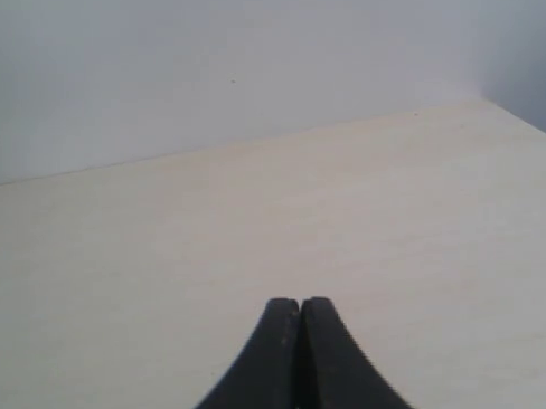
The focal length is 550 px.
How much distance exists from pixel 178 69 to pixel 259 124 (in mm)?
119

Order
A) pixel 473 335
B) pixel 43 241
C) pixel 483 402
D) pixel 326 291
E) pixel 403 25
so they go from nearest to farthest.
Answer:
pixel 483 402
pixel 473 335
pixel 326 291
pixel 43 241
pixel 403 25

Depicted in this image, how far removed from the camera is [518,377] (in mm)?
345

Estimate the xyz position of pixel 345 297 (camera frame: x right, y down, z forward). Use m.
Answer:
(0.055, 0.071, 0.422)

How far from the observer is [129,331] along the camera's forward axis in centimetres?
41.6

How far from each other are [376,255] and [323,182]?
139 mm

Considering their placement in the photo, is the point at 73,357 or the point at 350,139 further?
the point at 350,139

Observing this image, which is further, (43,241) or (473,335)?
(43,241)

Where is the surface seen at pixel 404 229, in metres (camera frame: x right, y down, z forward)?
(0.118, 0.023, 0.492)

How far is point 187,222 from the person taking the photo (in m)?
0.54

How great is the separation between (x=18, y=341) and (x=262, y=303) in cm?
17.9

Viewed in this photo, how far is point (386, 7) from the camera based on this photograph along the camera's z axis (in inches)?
24.78

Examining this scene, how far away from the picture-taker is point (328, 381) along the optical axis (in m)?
0.08

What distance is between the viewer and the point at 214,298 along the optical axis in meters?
0.44

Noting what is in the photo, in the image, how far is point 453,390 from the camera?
34.1 centimetres

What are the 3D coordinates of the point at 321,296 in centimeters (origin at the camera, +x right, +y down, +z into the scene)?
(3.8, 7.1, 42.7)

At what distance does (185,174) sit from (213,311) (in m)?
0.24

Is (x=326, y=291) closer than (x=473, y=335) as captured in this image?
No

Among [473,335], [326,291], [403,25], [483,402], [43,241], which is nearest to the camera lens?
[483,402]

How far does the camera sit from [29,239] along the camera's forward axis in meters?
0.54

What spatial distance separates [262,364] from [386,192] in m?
0.48

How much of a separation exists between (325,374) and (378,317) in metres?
0.33

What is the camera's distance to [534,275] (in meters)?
0.42
